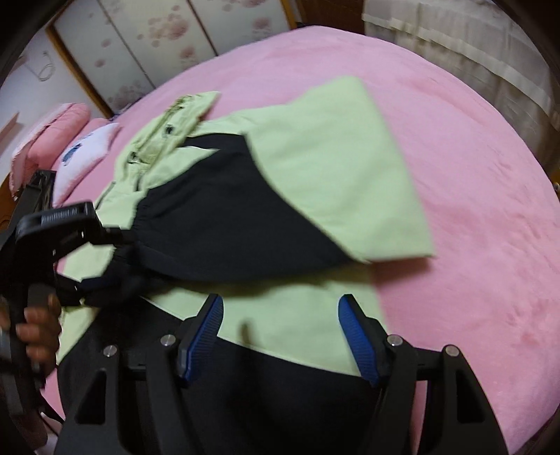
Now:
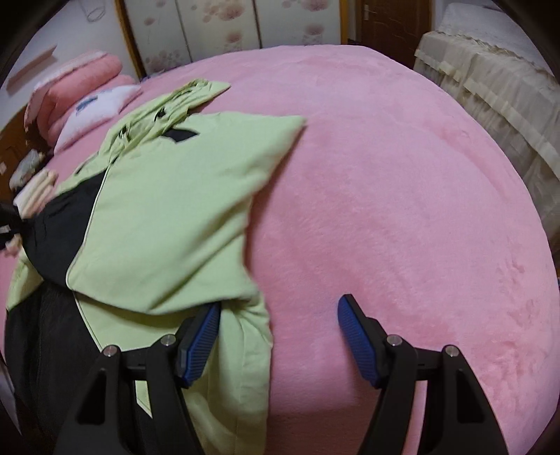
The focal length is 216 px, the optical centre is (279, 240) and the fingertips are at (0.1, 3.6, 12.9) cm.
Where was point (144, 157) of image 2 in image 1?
[176, 167]
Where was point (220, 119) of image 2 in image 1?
[234, 119]
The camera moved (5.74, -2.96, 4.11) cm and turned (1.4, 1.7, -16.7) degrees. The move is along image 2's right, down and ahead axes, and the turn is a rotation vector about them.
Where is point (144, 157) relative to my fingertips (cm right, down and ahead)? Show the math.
Same point in image 1: (176, 167)
Lens distortion: too large to triangulate
Depth ≈ 22.8 cm
Right of the camera ≈ -17.8 cm
Down from the camera ≈ -10.9 cm
Offset = (right, down, depth) - fingertips = (-17.8, -10.9, 22.8) - (0.1, 3.6, 12.9) = (-17.9, -14.5, 9.9) cm
Between the fingers? no
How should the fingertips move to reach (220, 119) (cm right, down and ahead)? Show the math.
Same point in image 1: (234, 119)
Lens distortion: too large to triangulate
Depth ≈ 24.5 cm
Right of the camera ≈ -7.8 cm
Down from the camera ≈ -16.0 cm
Offset = (right, down, depth) - fingertips = (-7.8, -16.0, 24.5) - (0.1, 3.6, 12.9) = (-7.9, -19.6, 11.6) cm
Between the fingers? no
